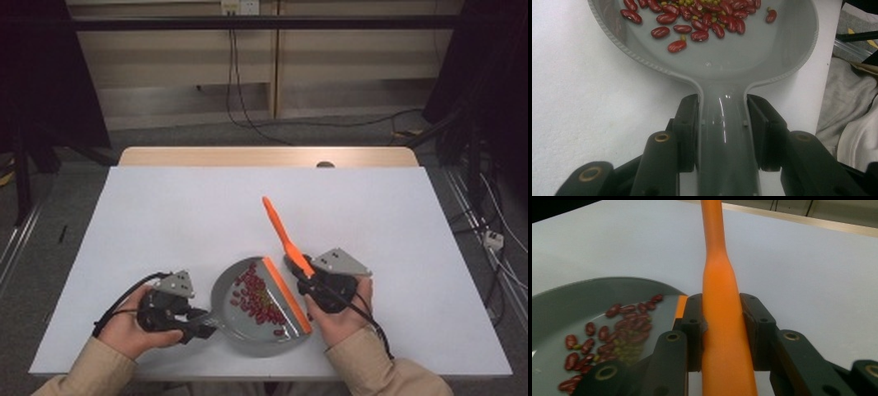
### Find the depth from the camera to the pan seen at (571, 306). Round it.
0.17 m.

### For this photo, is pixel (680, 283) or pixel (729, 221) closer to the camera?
Pixel (680, 283).

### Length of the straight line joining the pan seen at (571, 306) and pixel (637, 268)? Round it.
0.09 m.

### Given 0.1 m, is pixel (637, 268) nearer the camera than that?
No.

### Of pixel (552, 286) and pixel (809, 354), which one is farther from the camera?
Pixel (552, 286).

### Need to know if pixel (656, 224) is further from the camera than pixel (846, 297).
Yes.

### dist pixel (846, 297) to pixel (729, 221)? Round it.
0.23 m.

